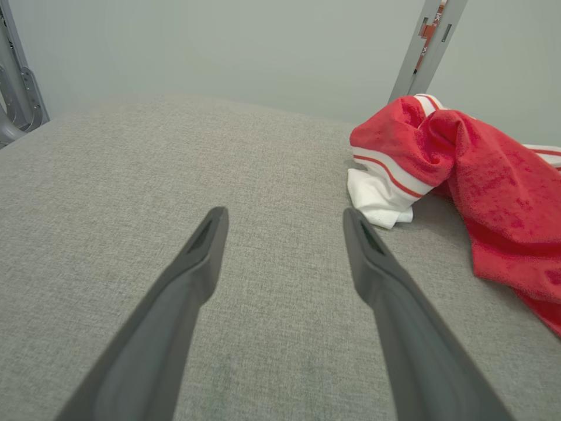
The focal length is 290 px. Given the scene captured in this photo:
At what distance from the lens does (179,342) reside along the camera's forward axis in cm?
6.7

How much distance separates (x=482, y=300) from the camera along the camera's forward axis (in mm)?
202

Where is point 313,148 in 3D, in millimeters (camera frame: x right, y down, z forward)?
(38, -72, 328)

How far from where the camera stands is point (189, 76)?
0.70 metres

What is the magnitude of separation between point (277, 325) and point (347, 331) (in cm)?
4.3

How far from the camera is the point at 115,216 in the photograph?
214 mm

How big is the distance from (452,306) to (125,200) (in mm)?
256

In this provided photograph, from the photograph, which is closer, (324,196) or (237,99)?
(324,196)

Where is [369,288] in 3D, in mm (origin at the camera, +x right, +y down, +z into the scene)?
(25, 22, 80)

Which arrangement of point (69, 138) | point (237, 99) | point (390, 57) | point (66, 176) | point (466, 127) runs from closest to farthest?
point (466, 127), point (66, 176), point (69, 138), point (390, 57), point (237, 99)

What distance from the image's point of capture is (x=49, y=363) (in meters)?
0.14

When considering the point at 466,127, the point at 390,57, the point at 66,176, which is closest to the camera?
the point at 466,127

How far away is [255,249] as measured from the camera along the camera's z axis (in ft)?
0.68

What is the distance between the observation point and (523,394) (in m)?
0.16

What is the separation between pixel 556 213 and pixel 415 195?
0.307 feet

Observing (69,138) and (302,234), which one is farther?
(69,138)

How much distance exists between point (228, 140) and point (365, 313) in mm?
225

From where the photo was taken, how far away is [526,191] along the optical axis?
20.7cm

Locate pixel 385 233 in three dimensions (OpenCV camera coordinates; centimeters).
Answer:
(8.7, 1.8, 23.7)

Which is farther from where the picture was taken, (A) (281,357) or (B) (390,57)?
(B) (390,57)

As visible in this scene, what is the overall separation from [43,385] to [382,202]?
244 millimetres

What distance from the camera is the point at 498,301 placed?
0.667 ft

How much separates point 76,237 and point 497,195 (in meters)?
0.30
